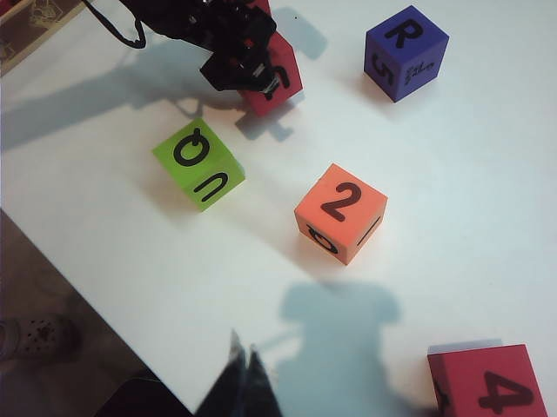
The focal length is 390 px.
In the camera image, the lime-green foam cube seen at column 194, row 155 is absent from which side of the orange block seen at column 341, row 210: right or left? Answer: Right.
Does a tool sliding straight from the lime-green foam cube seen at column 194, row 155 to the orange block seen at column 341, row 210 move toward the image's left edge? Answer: No.
